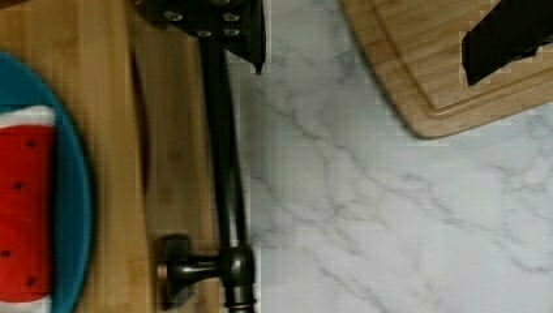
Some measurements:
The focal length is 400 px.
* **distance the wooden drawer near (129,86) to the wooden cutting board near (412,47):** 23.2 centimeters
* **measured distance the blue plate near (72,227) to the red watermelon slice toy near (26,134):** 6.2 centimeters
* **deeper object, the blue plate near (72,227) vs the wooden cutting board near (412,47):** the wooden cutting board
